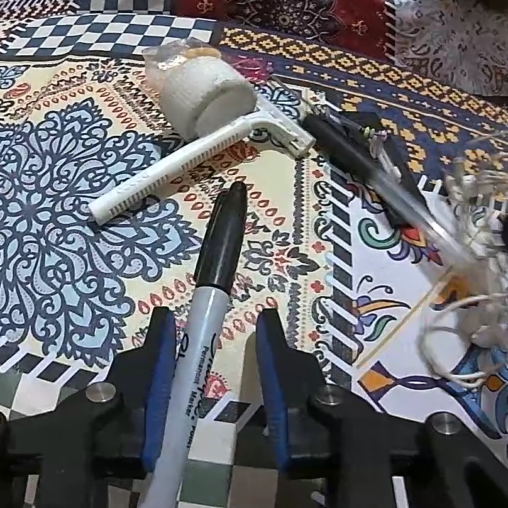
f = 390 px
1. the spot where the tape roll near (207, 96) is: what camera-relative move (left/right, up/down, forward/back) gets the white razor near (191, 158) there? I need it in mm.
Right by 6 mm, then up by 24 mm, then back by 6 mm.
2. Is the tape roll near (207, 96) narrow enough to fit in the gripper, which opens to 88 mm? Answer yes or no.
Yes.
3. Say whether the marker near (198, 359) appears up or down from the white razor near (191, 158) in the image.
Down.
